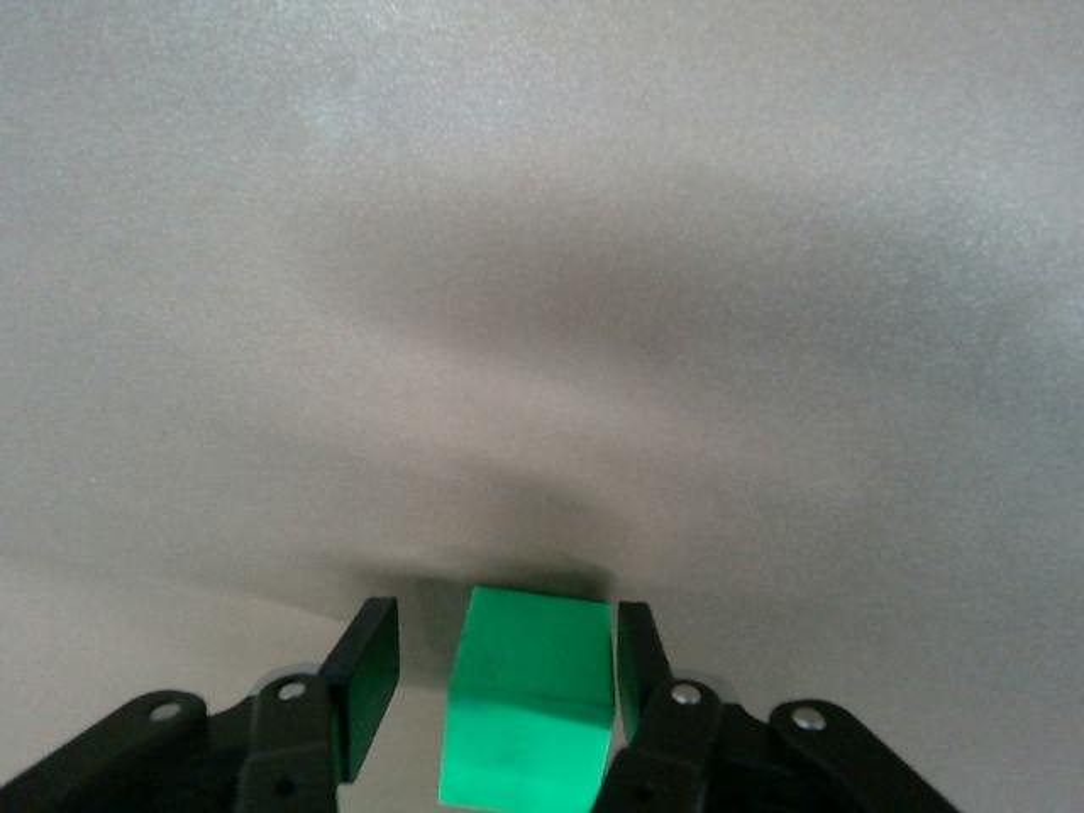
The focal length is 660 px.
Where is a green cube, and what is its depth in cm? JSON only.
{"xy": [527, 693], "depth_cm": 12.9}
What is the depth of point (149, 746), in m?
0.098
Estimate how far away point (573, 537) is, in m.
0.152
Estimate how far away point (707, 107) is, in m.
0.116
